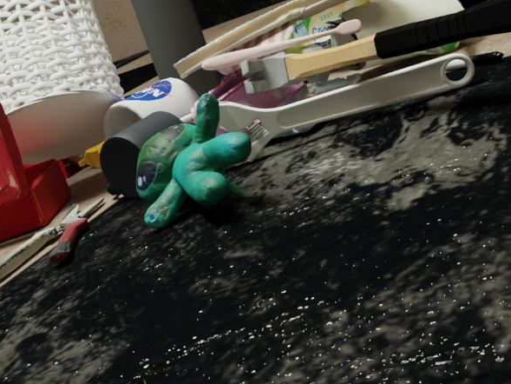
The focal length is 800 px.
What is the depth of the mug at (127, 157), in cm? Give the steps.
Endpoints: (161, 111), (113, 194)
Actual span ≈ 10.5 cm
Span in the image = √((161 − 113)² + (194 − 111)²) = 96 px
Distance from the camera = focal length × actual span ÷ span in the image = 800 × 10.5 ÷ 96 = 87.5 cm
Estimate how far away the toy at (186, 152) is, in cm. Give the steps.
Endpoints: (145, 223), (250, 137)
Actual span ≈ 12.3 cm
Span in the image = √((250 − 145)² + (223 − 137)²) = 136 px
Distance from the camera = focal length × actual span ÷ span in the image = 800 × 12.3 ÷ 136 = 72.4 cm
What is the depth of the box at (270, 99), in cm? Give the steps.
Endpoints: (191, 107), (358, 75)
Actual span ≈ 19.8 cm
Span in the image = √((358 − 191)² + (107 − 75)²) = 170 px
Distance from the camera = focal length × actual span ÷ span in the image = 800 × 19.8 ÷ 170 = 93.2 cm
